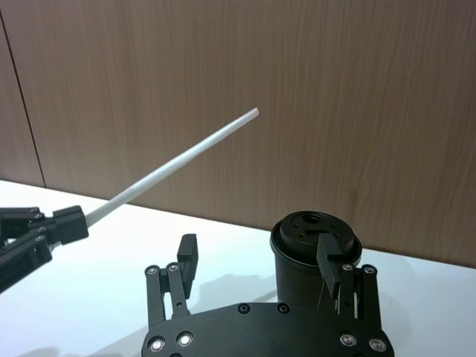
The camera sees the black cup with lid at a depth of 28 cm.
